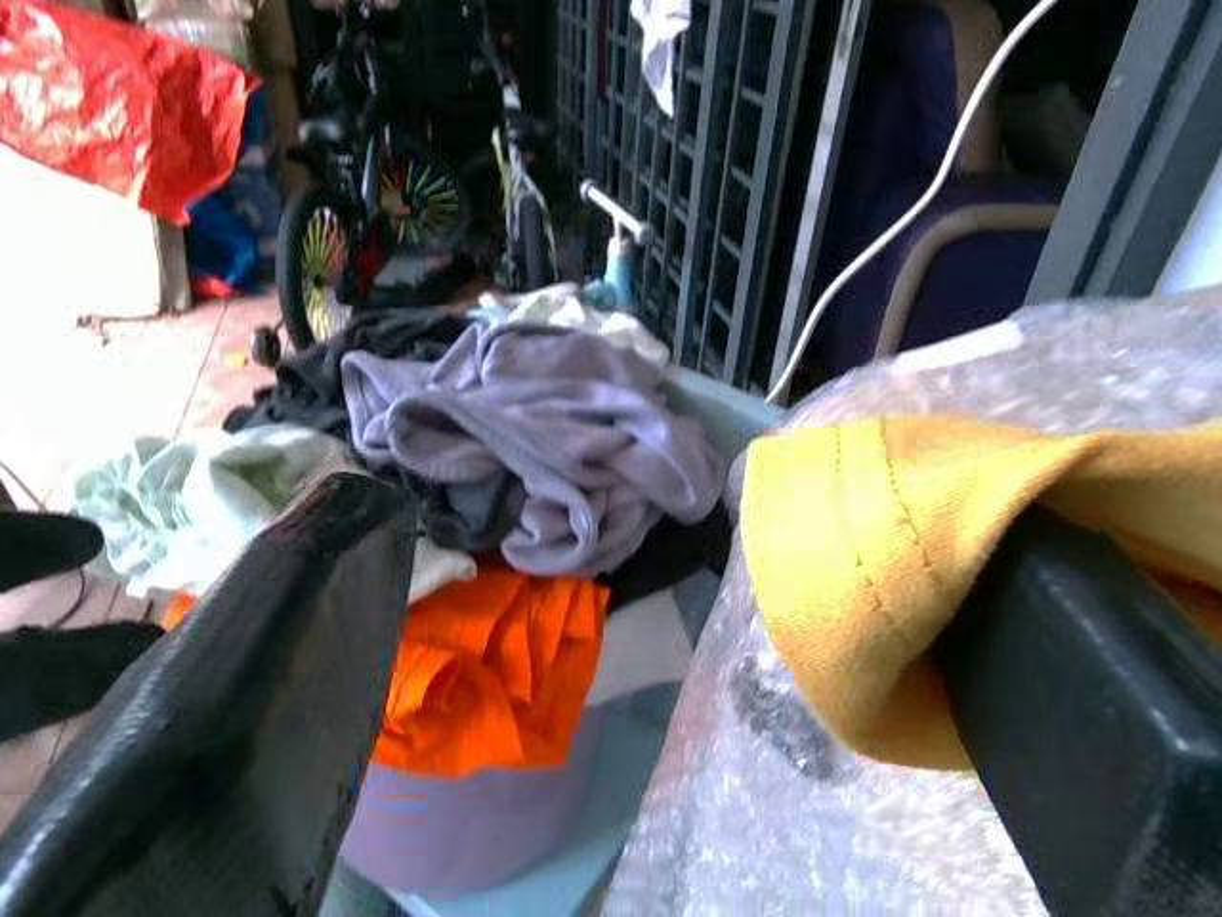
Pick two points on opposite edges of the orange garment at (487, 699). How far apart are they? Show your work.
Actual size ≈ 10.6 cm
Edges: (470, 772), (517, 573)
Apparent size = sqrt((517 - 470)^2 + (772 - 573)^2) = 204 px
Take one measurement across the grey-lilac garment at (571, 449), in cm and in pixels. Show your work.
Actual size ≈ 21.2 cm
Edges: (358, 449), (713, 449)
Apparent size = 713 - 358 = 355 px
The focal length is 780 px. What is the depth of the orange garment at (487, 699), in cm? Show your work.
Depth = focal length * actual size / apparent size = 780 * 10.6 / 204 = 40.5 cm
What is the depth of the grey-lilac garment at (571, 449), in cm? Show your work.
Depth = focal length * actual size / apparent size = 780 * 21.2 / 355 = 46.6 cm
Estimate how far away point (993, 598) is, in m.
0.074
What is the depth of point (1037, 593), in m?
0.068
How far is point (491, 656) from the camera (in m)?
0.423
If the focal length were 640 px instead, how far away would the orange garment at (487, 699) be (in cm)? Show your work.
Depth = focal length * actual size / apparent size = 640 * 10.6 / 204 = 33.3 cm
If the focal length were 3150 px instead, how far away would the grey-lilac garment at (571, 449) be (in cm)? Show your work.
Depth = focal length * actual size / apparent size = 3150 * 21.2 / 355 = 188.1 cm
